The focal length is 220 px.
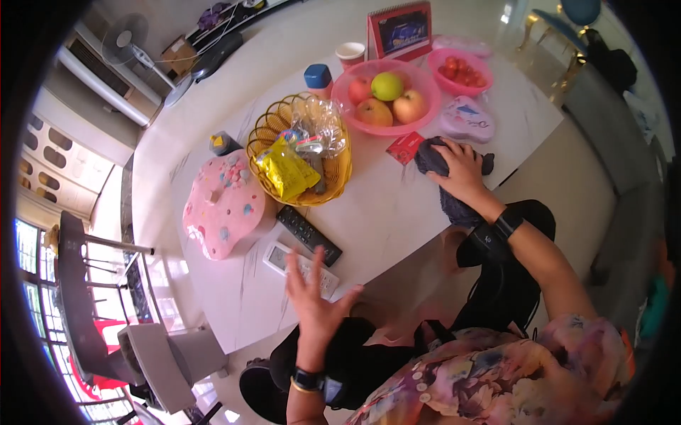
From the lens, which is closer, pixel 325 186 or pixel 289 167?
pixel 289 167

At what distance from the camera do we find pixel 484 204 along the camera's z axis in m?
0.321

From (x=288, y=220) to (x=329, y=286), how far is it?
151 millimetres

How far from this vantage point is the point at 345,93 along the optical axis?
17.01 inches

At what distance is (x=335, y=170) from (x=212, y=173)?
10.50 inches

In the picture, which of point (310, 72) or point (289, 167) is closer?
point (289, 167)

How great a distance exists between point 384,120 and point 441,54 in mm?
312

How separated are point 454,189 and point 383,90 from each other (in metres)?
0.230

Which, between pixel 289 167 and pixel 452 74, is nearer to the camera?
pixel 289 167

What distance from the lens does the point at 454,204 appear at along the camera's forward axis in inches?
14.63

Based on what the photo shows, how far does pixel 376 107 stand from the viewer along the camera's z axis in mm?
392

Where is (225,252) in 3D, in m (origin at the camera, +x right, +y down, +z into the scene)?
(-0.234, 0.076, 0.360)

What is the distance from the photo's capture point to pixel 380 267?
0.389 meters

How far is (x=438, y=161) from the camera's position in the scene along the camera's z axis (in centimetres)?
36.7

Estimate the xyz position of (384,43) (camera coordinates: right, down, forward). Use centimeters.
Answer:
(8.8, -41.5, 41.0)

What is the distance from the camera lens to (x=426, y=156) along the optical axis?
374 mm

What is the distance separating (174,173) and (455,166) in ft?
2.576

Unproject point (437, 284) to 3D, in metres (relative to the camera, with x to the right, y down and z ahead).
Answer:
(0.303, 0.246, 0.676)

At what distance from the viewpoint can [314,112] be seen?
0.365m

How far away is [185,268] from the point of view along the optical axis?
0.444 meters

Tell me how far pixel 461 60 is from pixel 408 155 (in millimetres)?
358
